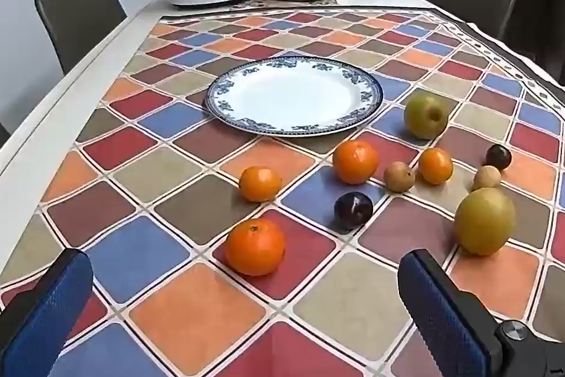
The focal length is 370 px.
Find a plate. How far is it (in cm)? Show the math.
Position in the image: (287, 94)
Edges: (206, 95), (383, 95)
Size in the image = 383 - 206 = 177 px
True size ≈ 21.8 cm
Depth = focal length × true size / size in the image = 370 × 21.8 / 177 = 45.6 cm
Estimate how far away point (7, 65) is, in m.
1.056
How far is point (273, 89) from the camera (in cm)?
48.1
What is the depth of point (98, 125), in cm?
44.7
